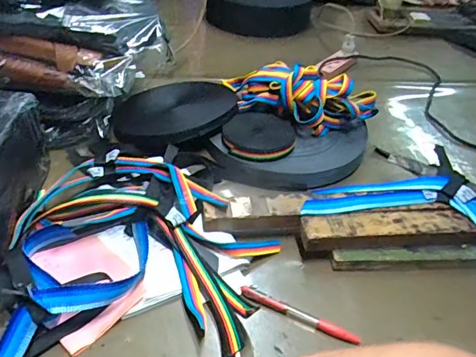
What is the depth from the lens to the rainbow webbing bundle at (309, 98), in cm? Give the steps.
Edges: (225, 79), (371, 117)
Physical size parallel to the image plane ≈ 24.9 cm
Size in the image = √((371 − 225)² + (117 − 79)²) = 151 px
Focal length ≈ 430 px
Depth = focal length × physical size / size in the image = 430 × 24.9 / 151 = 70.9 cm
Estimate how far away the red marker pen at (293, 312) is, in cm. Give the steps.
Edges: (240, 288), (360, 343)
Physical size parallel to the image plane ≈ 14.0 cm
Size in the image = √((360 − 240)² + (343 − 288)²) = 132 px
Depth = focal length × physical size / size in the image = 430 × 14.0 / 132 = 45.6 cm
